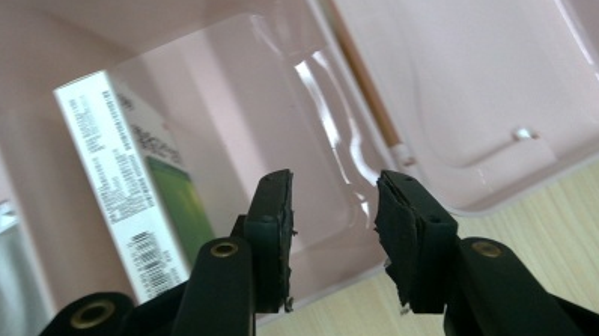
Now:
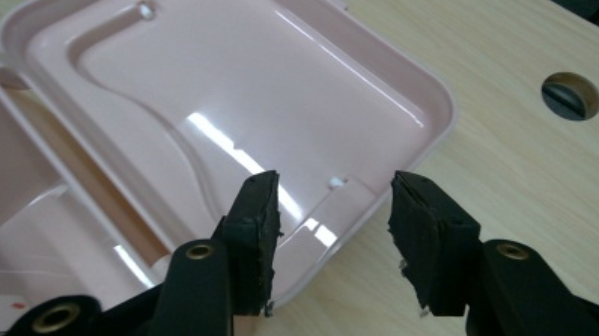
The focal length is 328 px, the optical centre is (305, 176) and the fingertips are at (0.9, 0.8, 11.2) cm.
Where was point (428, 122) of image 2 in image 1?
out of view
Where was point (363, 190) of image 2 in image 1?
[547, 151]
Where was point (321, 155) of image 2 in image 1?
[512, 104]
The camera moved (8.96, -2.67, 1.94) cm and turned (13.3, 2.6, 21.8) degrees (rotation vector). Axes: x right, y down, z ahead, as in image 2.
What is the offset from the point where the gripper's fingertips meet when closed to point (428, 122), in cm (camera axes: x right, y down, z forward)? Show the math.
Same point in image 1: out of view, so can't triangulate
Depth: about 18.6 cm
Right of the camera = (x - centre x) * depth / focal length = (428 - 305) * 18.6 / 328 = 7.0 cm
Down from the camera = (y - centre y) * depth / focal length = (122 - 176) * 18.6 / 328 = -3.1 cm
Offset = (right, down, depth) - fingertips = (7.0, -3.1, 18.6) - (0.9, 0.8, 11.2) = (6.1, -3.9, 7.4) cm
Between the fingers? no
